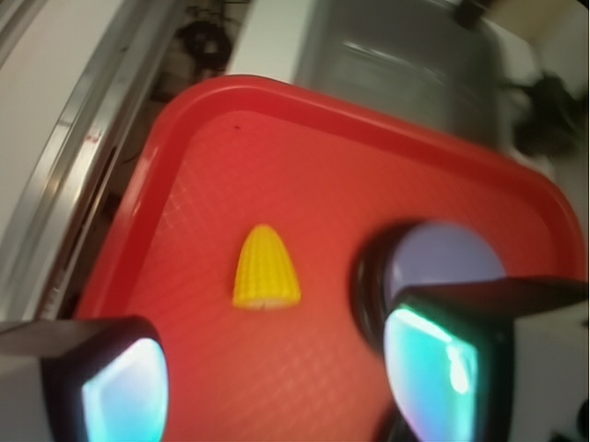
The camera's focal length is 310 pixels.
**Question:** With fingers that open to 0.06 m, is the toy corn cob too wide for the gripper to close around it? Reply YES or NO.
**Answer:** NO

**Question:** Does the red tray near x=244, y=152 need to move down or up in the image so that it reaches the toy corn cob?
**Answer:** Down

